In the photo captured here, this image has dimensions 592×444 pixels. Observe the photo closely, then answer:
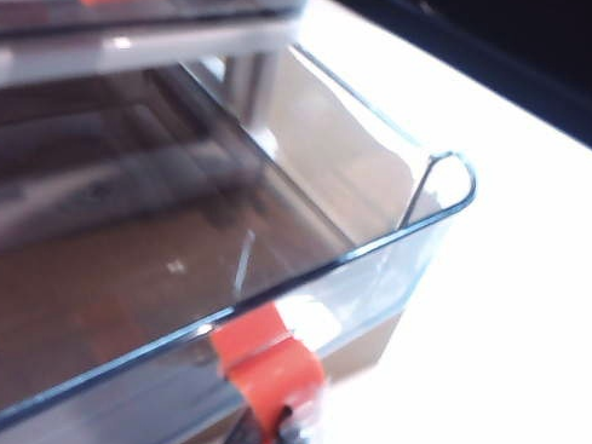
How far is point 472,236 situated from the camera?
334mm

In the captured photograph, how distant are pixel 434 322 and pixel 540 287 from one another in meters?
0.081

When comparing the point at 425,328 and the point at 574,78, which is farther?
the point at 425,328

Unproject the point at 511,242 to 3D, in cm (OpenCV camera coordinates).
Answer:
(13.4, 1.3, 33.6)

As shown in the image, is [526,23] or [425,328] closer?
[526,23]

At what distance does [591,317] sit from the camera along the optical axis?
302 mm

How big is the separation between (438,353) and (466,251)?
82mm

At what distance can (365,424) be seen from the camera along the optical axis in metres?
0.227

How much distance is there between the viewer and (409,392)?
9.54 inches

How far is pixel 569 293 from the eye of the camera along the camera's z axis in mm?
313

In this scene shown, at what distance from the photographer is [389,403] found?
0.237m

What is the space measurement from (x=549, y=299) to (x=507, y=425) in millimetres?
94

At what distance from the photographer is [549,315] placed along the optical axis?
0.972 feet

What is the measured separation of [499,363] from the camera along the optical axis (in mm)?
265

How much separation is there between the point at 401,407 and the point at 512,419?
2.05 inches

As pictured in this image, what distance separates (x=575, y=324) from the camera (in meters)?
0.295

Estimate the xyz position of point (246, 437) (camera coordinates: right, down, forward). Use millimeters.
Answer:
(-8, 34, 88)

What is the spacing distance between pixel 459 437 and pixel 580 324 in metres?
0.113

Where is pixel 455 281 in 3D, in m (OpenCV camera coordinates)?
(0.089, 0.033, 0.301)

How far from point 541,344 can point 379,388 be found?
0.099 meters
